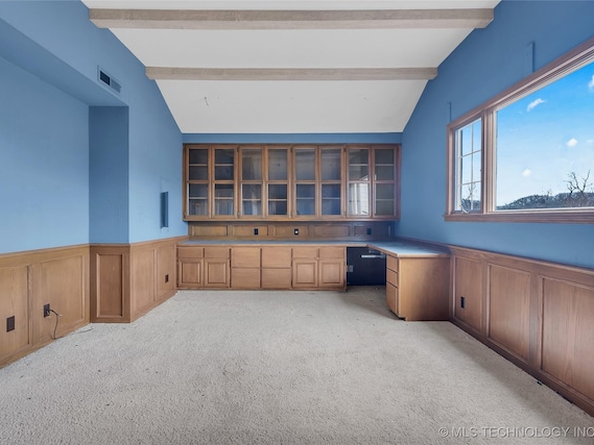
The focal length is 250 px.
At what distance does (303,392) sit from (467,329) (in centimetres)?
195

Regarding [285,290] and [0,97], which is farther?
[285,290]

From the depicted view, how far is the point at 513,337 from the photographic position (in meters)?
2.09

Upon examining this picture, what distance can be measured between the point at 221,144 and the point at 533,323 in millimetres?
4544

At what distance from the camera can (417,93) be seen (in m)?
3.71

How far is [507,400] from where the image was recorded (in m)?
1.65

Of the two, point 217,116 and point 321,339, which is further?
point 217,116

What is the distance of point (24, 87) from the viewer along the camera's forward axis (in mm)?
2168

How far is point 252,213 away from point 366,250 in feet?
7.16

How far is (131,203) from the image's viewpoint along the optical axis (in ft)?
9.50

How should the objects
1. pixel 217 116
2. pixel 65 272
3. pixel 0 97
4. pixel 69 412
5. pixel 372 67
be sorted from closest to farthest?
1. pixel 69 412
2. pixel 0 97
3. pixel 65 272
4. pixel 372 67
5. pixel 217 116

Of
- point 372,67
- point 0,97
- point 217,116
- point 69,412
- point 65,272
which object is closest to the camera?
point 69,412

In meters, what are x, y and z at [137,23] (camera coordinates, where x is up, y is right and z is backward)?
(1.88, -1.51, -2.38)

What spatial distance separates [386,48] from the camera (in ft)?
9.59

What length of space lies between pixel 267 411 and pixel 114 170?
113 inches

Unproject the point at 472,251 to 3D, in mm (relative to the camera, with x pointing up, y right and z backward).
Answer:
(-294, 1753, -2549)

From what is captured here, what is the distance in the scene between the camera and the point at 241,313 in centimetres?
319

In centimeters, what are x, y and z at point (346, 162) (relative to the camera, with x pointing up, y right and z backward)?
(107, 87, -450)

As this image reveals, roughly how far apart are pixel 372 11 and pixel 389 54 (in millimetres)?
802

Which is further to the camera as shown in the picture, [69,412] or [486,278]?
[486,278]

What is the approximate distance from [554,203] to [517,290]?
0.72 m

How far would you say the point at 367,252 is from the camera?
4.51 metres

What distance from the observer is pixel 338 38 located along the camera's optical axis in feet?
9.04
